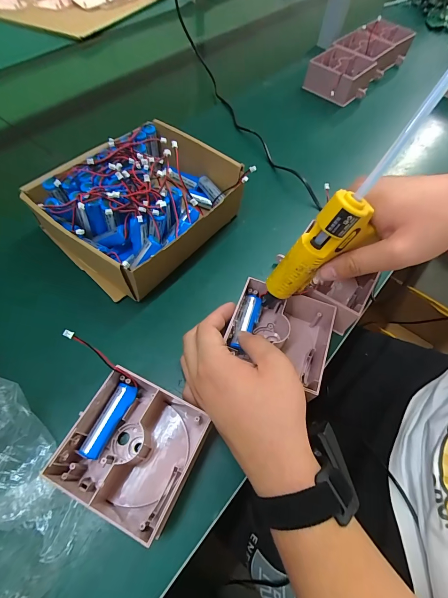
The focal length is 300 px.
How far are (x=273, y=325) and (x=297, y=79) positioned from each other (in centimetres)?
58.5

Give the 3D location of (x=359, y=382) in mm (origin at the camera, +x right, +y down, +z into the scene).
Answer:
(207, 128, 461)

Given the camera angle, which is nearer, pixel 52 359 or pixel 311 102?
pixel 52 359

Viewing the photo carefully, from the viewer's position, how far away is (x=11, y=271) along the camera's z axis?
366 millimetres

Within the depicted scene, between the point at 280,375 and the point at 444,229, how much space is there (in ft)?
0.585

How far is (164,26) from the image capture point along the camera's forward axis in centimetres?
77.3

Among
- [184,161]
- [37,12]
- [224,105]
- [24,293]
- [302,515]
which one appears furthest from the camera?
[37,12]

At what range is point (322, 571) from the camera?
19.2cm

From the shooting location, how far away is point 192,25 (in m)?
0.904

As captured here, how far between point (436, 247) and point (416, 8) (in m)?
1.082

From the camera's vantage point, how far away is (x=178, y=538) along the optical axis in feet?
0.832

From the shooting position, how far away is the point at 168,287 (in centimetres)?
37.5

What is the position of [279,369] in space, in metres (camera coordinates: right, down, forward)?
(0.045, 0.058, 0.246)

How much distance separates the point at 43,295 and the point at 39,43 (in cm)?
68.0

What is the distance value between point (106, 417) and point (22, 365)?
123mm

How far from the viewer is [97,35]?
0.701 m

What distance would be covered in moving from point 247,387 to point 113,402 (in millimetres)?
132

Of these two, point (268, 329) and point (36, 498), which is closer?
point (36, 498)

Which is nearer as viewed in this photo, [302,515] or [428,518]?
[302,515]

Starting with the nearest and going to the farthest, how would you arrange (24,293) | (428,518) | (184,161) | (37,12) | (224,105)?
1. (428,518)
2. (24,293)
3. (184,161)
4. (224,105)
5. (37,12)

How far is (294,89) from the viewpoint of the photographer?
25.22 inches

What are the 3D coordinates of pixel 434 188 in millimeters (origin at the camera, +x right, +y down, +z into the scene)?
(175, -92, 254)

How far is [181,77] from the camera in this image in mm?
677
